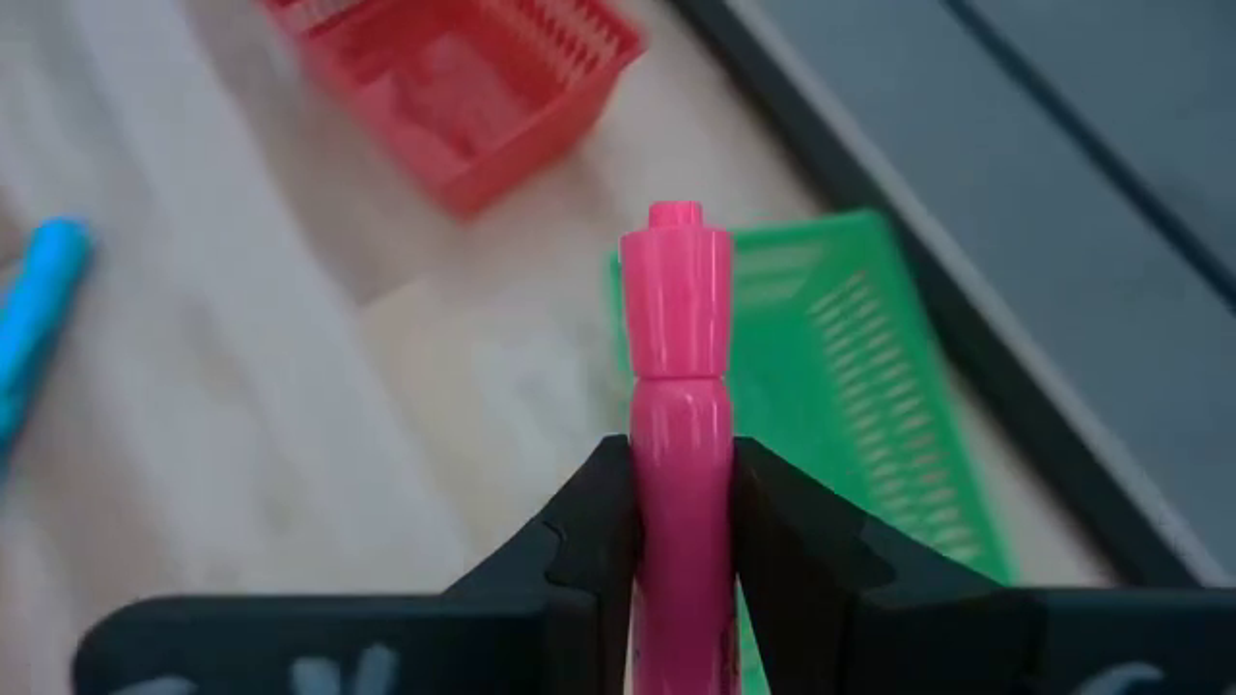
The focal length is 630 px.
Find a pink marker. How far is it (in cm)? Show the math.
Pixel: (676, 253)
Edge pixels: (635, 449), (731, 448)
Size in pixels = √((731 - 635)² + (449 - 448)²) = 96 px
True size ≈ 1.5 cm
Distance from the camera = focal length · true size / size in pixels = 630 · 1.5 / 96 = 9.8 cm
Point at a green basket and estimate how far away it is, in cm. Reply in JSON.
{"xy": [835, 379], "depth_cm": 27.9}
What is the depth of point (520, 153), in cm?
26.7
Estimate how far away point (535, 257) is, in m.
0.287
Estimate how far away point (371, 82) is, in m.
0.305
